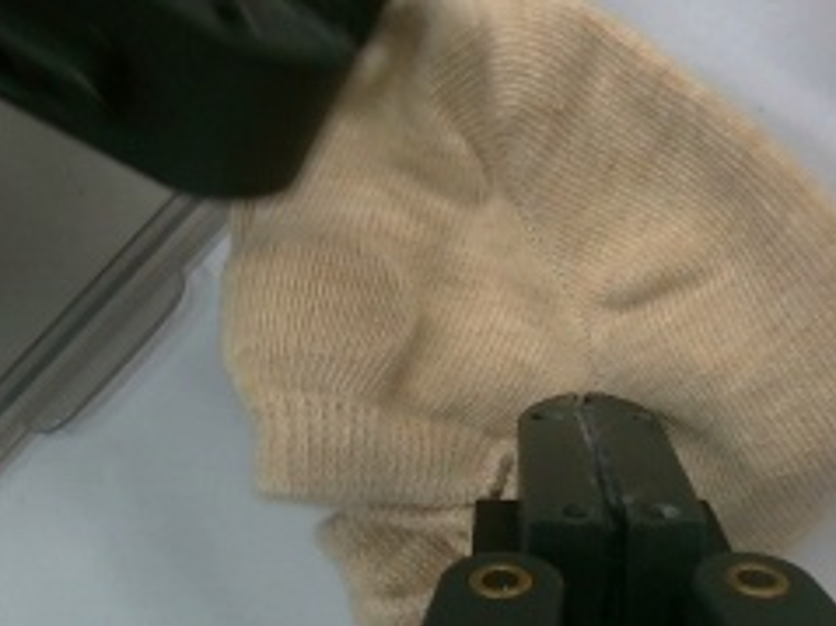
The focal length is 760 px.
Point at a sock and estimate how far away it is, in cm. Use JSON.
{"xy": [550, 264], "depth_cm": 9.6}
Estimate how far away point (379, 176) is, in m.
0.093
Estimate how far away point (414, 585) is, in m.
0.097
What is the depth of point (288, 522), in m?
0.132
